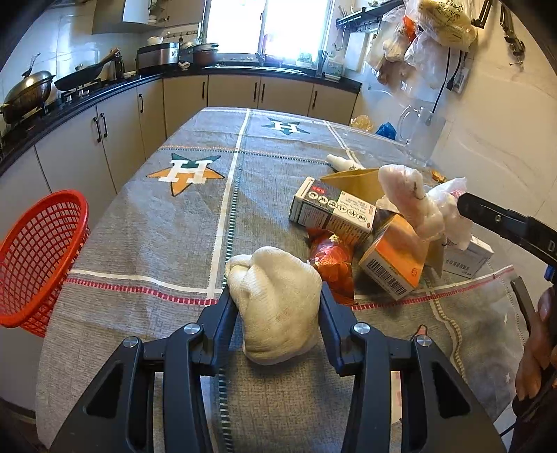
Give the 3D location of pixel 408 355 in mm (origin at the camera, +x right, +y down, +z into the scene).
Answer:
(50, 48, 60)

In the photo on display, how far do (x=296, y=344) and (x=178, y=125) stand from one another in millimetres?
1731

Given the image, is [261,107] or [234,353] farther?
[261,107]

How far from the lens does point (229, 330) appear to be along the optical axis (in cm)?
8.7

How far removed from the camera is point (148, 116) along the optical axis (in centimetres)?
107.1

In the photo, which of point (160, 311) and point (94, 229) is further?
point (94, 229)

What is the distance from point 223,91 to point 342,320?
5.194ft

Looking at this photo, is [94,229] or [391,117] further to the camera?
[391,117]

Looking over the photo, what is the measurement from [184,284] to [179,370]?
0.332 feet

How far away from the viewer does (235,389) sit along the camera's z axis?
0.101 metres

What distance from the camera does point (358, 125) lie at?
883 millimetres

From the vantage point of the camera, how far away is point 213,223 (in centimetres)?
19.5

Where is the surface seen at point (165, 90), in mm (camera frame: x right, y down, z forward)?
(-810, -1028, 1146)

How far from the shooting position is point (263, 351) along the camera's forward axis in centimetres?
8.7

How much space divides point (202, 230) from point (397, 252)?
168mm

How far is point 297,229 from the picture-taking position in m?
0.208

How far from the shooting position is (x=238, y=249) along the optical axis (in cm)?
17.9
